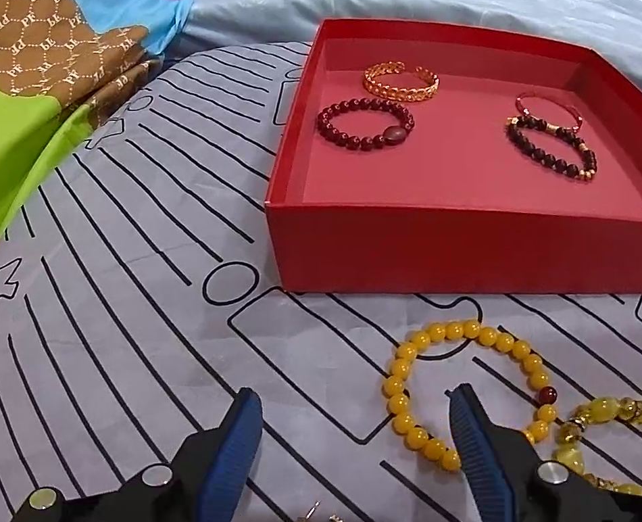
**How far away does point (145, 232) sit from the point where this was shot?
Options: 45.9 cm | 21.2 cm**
21.2 cm

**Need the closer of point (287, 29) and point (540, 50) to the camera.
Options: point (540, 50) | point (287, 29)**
point (540, 50)

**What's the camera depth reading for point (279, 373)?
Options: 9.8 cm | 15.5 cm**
15.5 cm

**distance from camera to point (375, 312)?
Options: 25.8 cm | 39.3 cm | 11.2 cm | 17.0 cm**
17.0 cm

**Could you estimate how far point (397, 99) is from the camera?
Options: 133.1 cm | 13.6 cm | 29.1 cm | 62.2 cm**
29.1 cm

